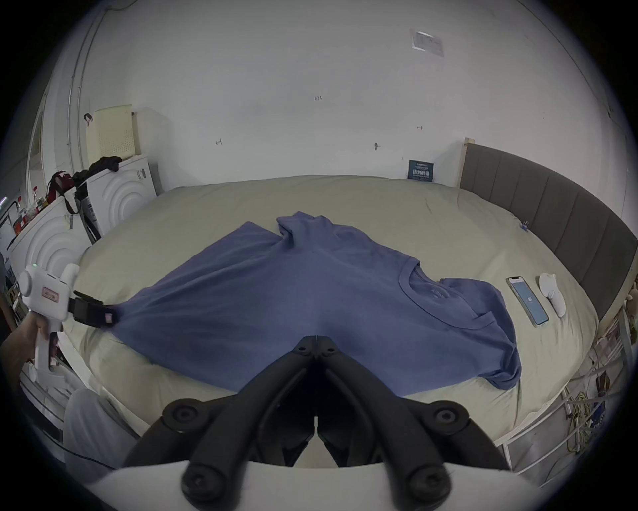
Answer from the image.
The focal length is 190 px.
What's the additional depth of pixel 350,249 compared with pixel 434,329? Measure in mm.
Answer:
164
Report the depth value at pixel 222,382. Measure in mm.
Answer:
174
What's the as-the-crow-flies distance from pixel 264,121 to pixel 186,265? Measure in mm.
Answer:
968
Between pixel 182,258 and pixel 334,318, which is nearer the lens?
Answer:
pixel 334,318
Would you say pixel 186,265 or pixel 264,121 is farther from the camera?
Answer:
pixel 264,121
